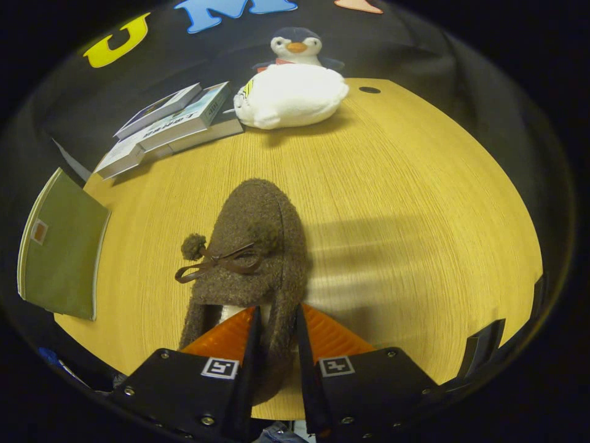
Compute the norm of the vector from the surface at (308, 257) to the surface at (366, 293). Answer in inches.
~2.8 inches
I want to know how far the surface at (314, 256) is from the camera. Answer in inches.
~7.8 inches
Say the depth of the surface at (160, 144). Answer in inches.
~12.1 inches
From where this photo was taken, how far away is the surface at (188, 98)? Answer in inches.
~13.4 inches
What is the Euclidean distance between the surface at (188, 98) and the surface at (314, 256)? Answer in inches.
~19.0 inches
